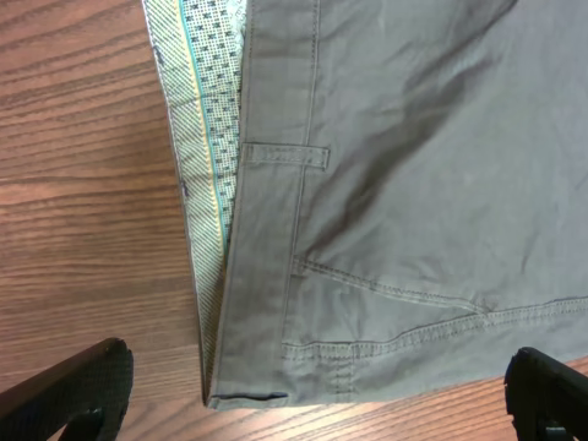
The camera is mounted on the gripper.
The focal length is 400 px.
Between the surface at column 147, row 27 and the surface at column 391, row 350, the one that comes first in depth is the surface at column 147, row 27.
In the comparison between the surface at column 301, row 229 and the surface at column 88, row 410, the closer to the camera is the surface at column 88, row 410.
The z-distance from the camera to the surface at column 554, row 52 is 9 inches.
distance from the surface at column 88, row 410 to the surface at column 85, row 322 is roughly 8 inches
The estimated depth of the surface at column 478, row 45 from the camera is 9 inches.
Straight-line distance, the surface at column 391, row 350 to the surface at column 301, row 229: 4 inches.
From the viewpoint of this photo, the surface at column 85, row 322 is 10 inches away.
